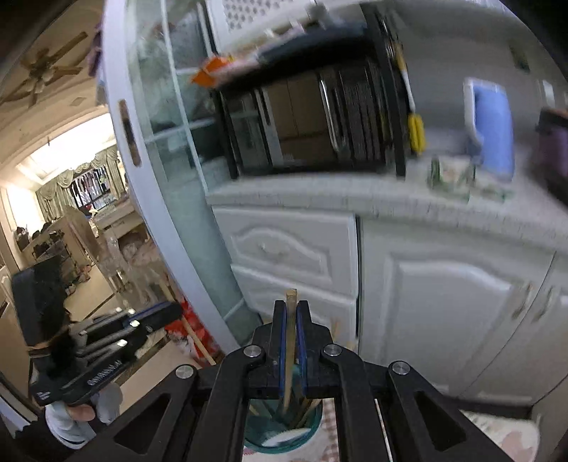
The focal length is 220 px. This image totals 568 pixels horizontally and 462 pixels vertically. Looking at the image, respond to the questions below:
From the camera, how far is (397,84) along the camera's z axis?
38.7 cm

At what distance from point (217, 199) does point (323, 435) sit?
638 millimetres

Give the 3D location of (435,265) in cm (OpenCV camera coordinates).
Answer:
(29.2, 2.7, 35.6)

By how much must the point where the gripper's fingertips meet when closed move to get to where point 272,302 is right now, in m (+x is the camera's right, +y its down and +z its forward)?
(-0.050, 0.137, 0.600)

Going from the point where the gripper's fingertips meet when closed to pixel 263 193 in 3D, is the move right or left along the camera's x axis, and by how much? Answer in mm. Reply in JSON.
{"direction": "left", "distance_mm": 56}

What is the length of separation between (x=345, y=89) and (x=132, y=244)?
1703 mm

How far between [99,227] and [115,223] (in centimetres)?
13.0

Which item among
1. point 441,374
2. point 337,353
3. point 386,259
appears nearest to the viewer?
point 337,353

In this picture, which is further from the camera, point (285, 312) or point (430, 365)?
point (430, 365)

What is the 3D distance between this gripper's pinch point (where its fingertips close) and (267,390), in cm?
6.9

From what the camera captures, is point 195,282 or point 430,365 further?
point 195,282

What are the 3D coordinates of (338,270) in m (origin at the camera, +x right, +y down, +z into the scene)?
(0.119, 0.044, 0.492)

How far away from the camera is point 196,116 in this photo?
0.603m

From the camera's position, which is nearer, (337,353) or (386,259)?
(337,353)

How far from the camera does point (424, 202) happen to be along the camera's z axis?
0.296m

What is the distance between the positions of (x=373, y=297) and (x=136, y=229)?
5.631ft

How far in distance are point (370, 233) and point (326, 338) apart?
1.192 feet

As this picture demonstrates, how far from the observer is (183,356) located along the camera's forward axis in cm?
104.1

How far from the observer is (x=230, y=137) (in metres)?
0.608

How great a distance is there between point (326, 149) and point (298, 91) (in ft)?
0.523

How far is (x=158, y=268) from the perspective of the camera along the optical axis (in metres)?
1.138

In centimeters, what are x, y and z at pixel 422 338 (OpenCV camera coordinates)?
(35.9, 22.9, 46.3)

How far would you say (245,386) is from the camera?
0.060 meters

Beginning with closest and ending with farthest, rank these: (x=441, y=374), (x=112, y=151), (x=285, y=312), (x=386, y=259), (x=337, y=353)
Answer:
(x=337, y=353) → (x=285, y=312) → (x=386, y=259) → (x=441, y=374) → (x=112, y=151)

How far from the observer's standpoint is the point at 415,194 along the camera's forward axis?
0.313 metres

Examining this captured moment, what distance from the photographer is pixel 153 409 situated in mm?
45

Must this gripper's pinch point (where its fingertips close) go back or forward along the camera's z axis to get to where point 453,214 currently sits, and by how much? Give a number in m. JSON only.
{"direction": "forward", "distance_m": 0.142}
